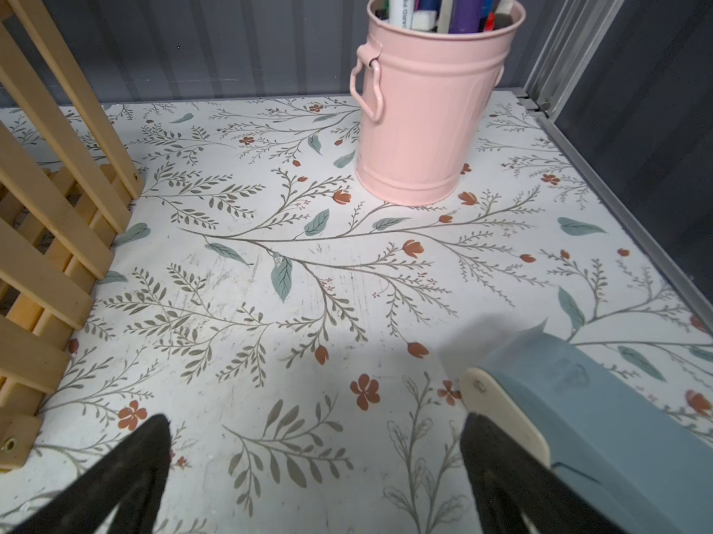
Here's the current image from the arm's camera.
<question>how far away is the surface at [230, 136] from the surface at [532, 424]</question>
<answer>approx 329 mm</answer>
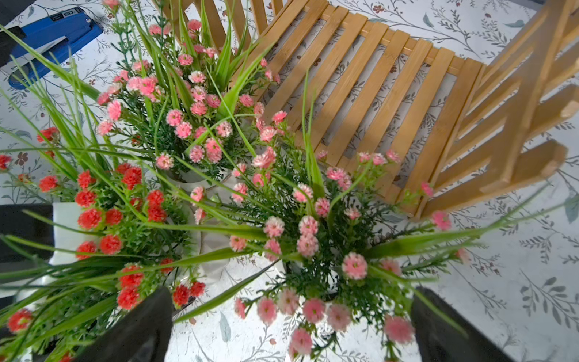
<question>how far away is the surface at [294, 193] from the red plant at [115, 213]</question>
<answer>approx 115 mm</answer>
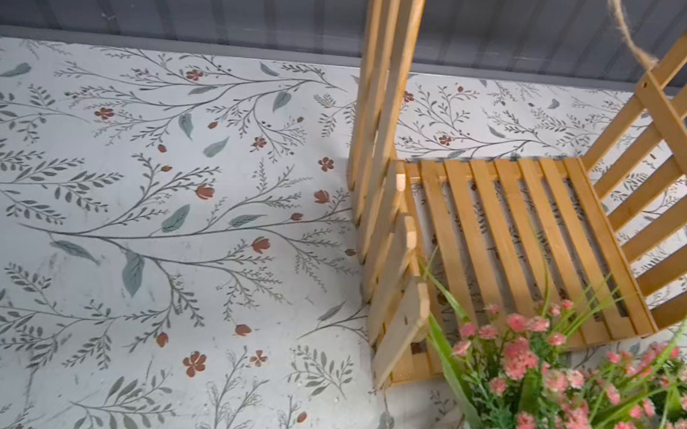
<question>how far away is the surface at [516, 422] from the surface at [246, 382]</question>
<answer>approx 215 mm</answer>
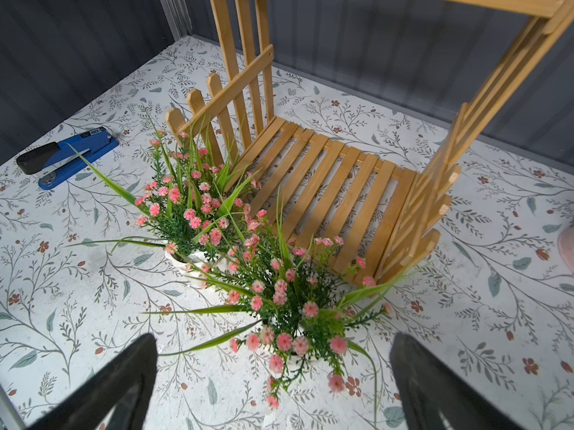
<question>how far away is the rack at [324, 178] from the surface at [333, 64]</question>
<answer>approx 308 mm</answer>
